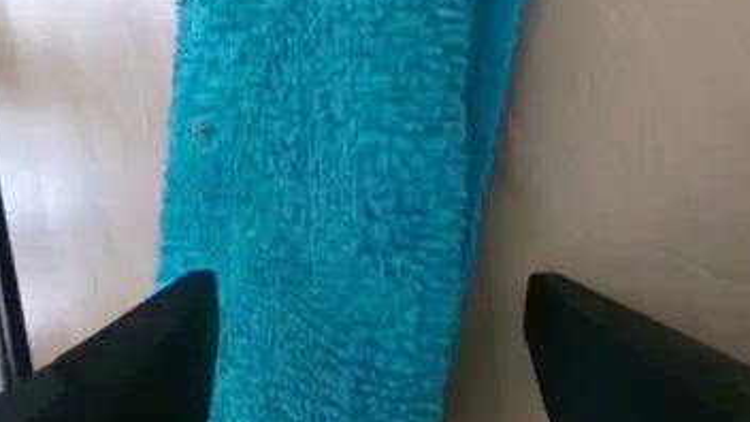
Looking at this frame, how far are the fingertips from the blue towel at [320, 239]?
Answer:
0.016m
